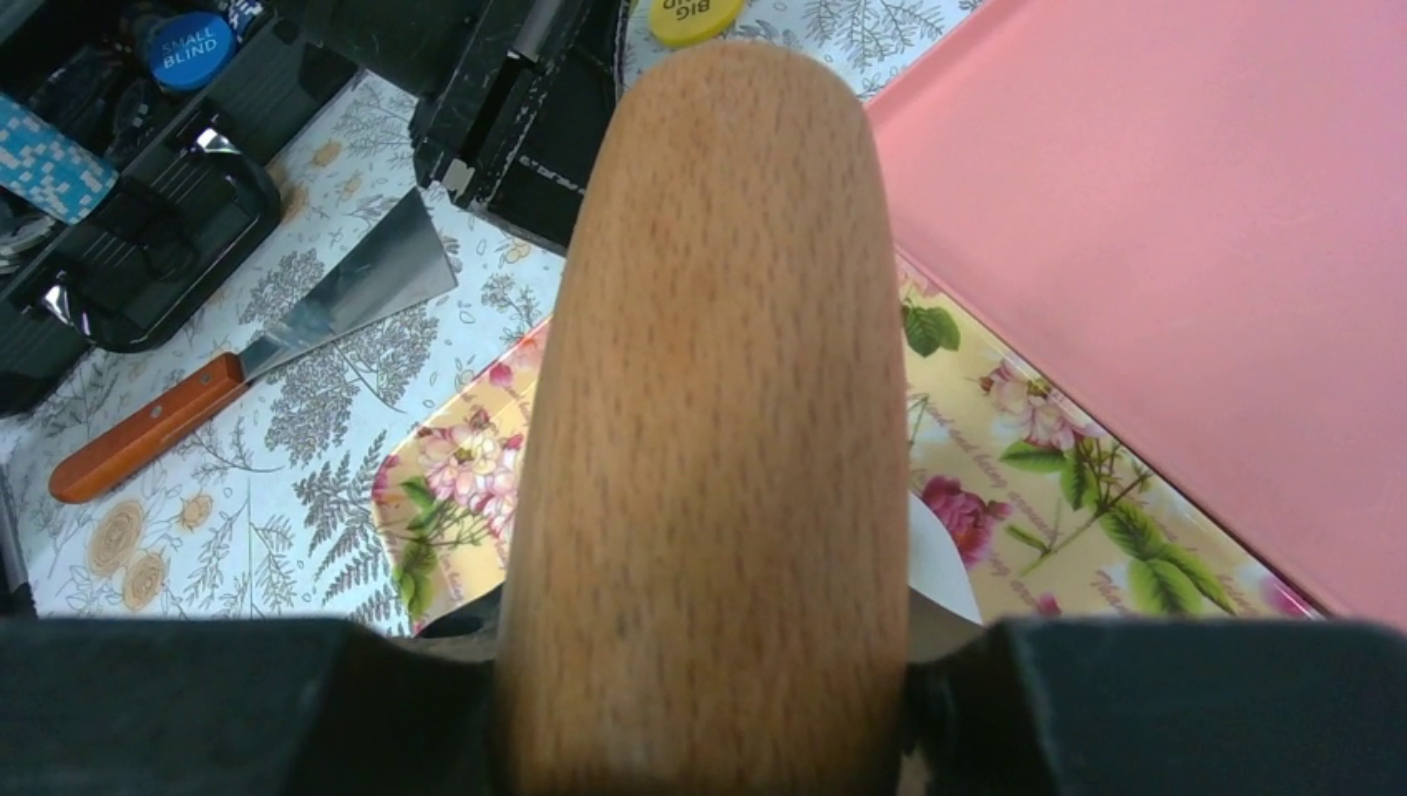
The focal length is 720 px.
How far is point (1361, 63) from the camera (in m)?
0.223
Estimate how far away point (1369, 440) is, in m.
0.186
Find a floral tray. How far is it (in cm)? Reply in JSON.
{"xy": [1082, 538], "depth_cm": 20.1}
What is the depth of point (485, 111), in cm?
22.0
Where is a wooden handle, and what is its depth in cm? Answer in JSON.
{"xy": [188, 405], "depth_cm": 36.1}
